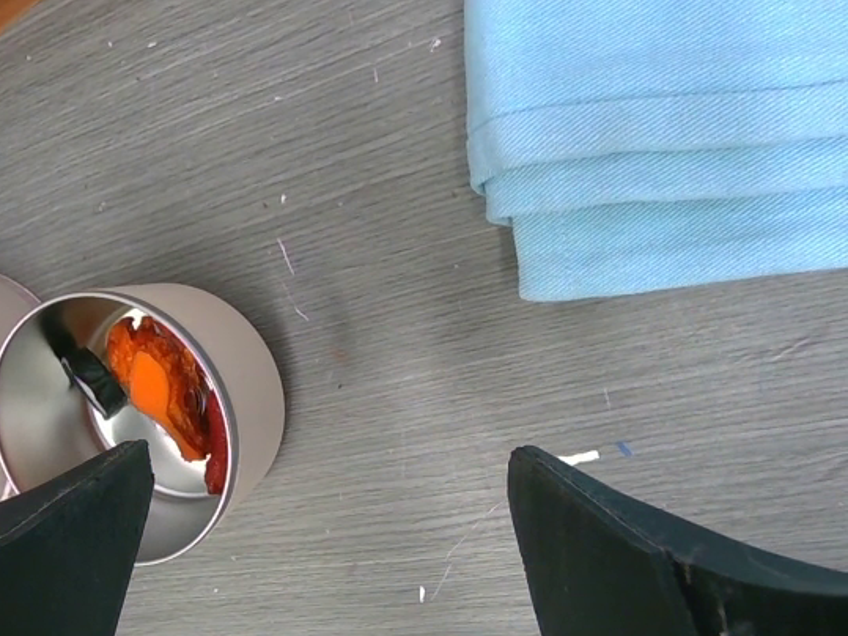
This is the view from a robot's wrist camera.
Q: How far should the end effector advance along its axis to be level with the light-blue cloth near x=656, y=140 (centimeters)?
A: about 9.5 centimeters
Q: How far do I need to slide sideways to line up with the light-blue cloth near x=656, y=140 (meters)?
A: 0.100 meters right
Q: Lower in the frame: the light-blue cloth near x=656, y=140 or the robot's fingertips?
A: the robot's fingertips
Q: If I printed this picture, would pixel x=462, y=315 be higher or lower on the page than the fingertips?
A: higher
